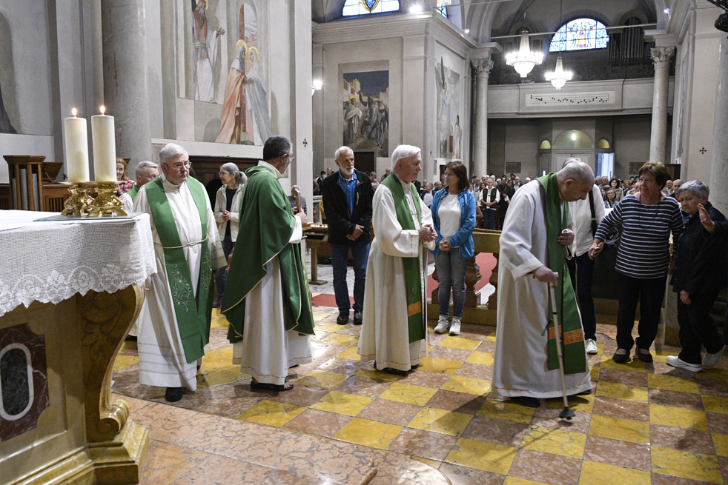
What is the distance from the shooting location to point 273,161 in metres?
4.16

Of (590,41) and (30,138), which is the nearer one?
(30,138)

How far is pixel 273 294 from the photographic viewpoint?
3997 millimetres

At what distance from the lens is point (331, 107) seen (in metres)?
18.9

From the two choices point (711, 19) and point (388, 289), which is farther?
point (711, 19)

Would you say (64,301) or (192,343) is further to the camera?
(192,343)

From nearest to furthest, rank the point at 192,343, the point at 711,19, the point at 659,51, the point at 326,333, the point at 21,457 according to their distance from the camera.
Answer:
the point at 21,457
the point at 192,343
the point at 326,333
the point at 711,19
the point at 659,51

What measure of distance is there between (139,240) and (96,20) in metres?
6.37

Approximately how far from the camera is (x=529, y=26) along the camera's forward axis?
25.1m

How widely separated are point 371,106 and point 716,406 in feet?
51.6

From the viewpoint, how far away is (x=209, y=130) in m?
9.42

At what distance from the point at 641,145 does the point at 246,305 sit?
24006mm

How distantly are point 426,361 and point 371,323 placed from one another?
2.03ft

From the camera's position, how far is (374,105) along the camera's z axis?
18.5 m

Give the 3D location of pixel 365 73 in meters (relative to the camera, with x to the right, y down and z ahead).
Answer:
(0.03, -5.27, 18.58)

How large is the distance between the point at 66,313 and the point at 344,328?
3.70 meters

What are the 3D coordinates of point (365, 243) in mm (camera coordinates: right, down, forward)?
(11, 7, 5836)

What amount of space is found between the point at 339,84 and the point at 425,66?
113 inches

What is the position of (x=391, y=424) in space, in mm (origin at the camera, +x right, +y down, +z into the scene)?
(165, 1084, 3549)

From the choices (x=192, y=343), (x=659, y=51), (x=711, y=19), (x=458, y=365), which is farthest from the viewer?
(x=659, y=51)

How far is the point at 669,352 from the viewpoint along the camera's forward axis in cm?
496

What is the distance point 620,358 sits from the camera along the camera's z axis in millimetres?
4689

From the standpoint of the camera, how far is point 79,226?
82.9 inches
